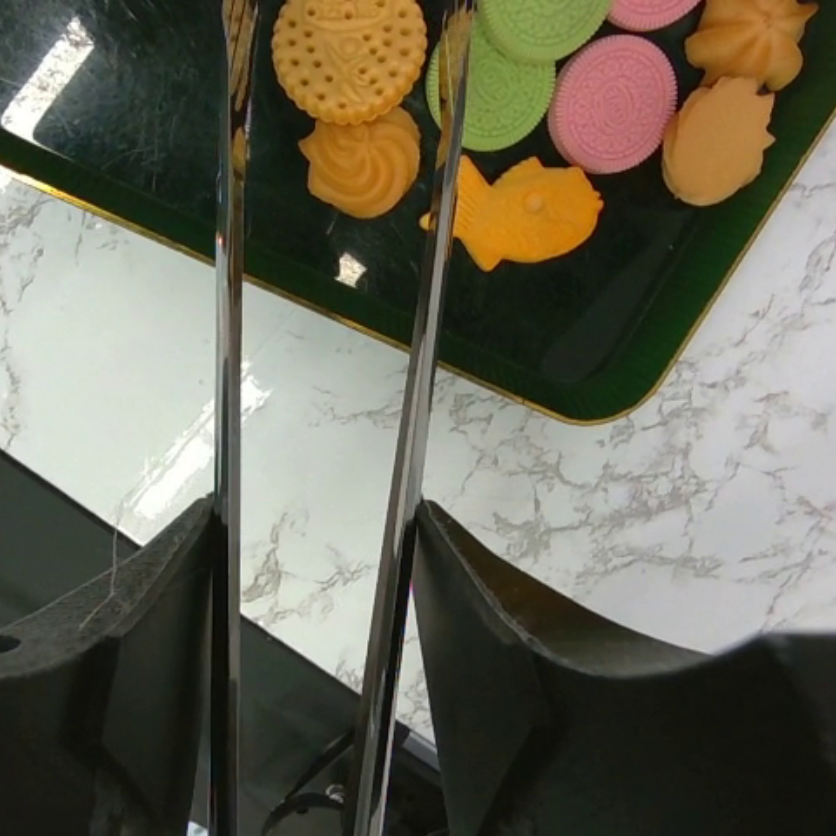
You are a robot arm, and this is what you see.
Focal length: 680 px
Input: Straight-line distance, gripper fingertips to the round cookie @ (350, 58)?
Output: 14.9 cm.
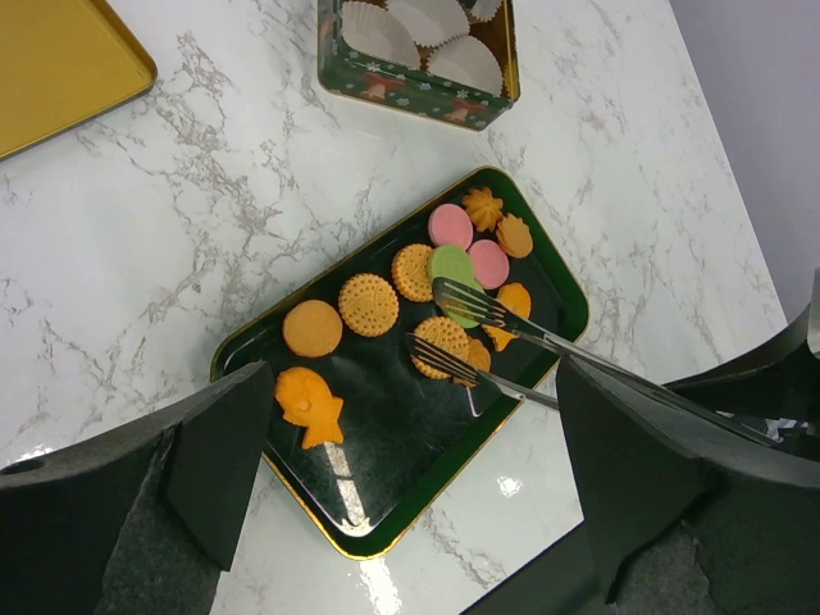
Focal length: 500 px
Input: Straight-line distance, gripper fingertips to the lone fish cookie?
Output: 20.8 cm.
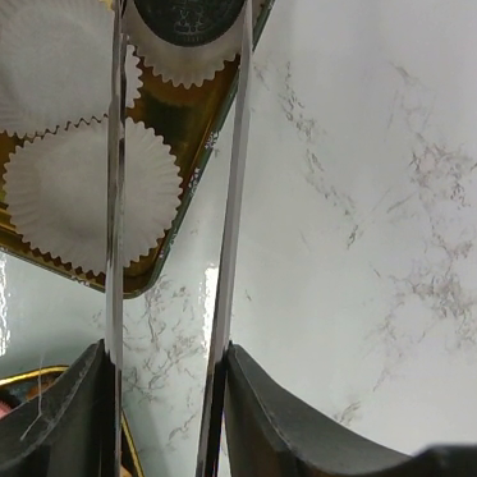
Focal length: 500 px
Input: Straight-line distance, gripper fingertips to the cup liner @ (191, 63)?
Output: 13.3 cm.
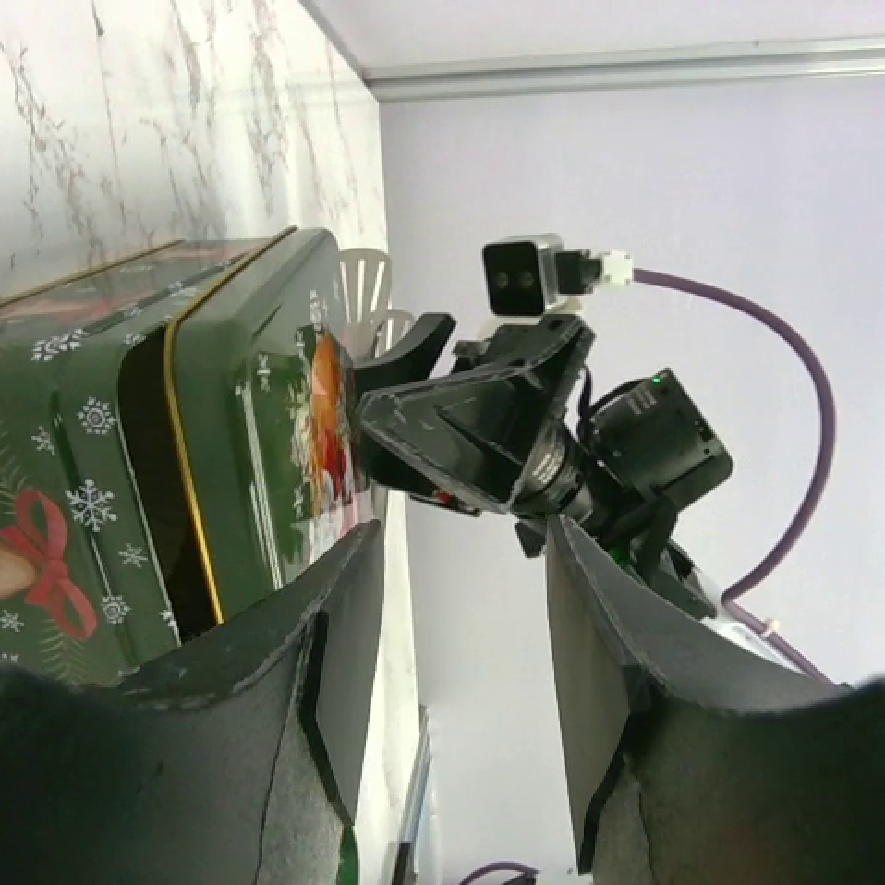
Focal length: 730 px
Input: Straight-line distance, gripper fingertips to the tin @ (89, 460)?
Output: 7.6 cm.
